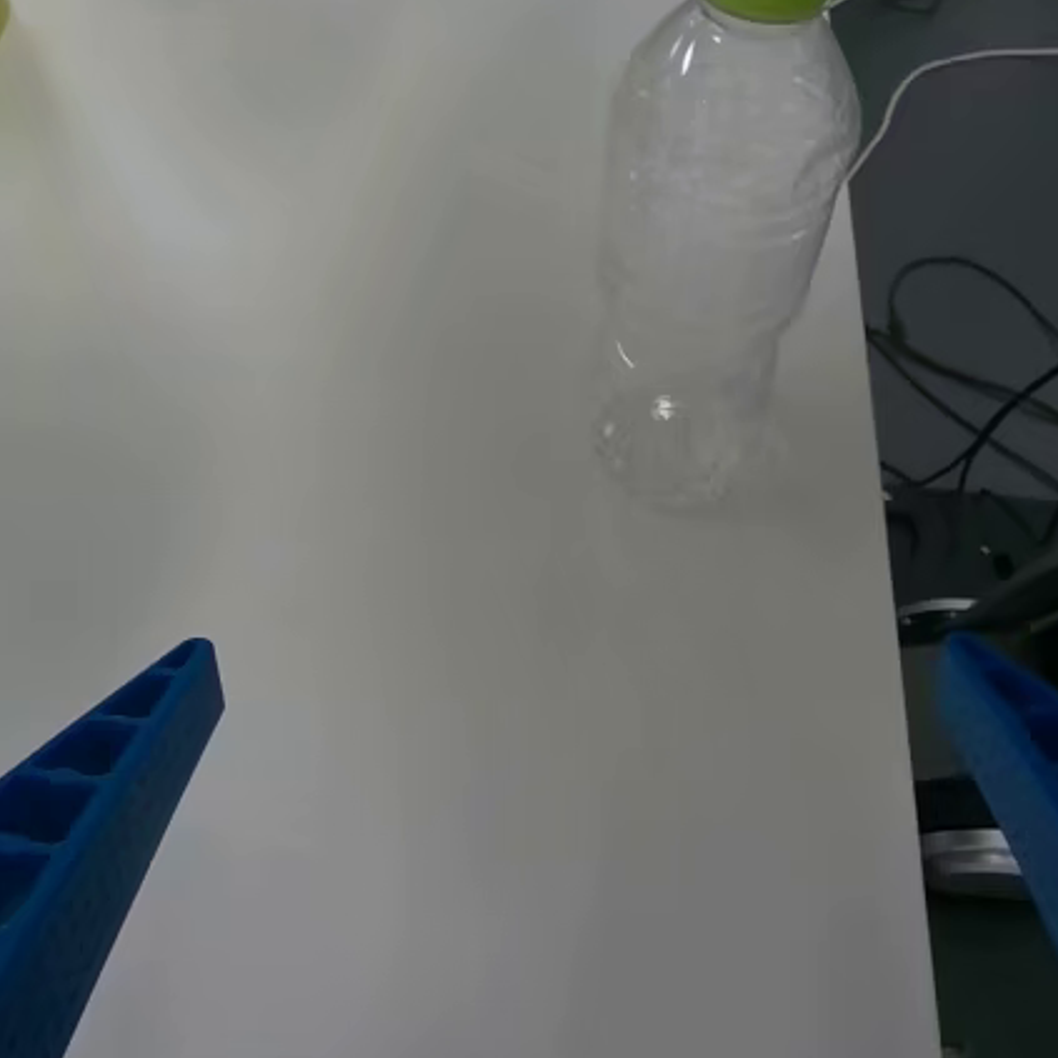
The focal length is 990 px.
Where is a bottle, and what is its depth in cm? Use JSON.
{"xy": [729, 148], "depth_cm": 23.3}
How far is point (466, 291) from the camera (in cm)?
41.8
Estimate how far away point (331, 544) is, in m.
0.34
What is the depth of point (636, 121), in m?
0.24
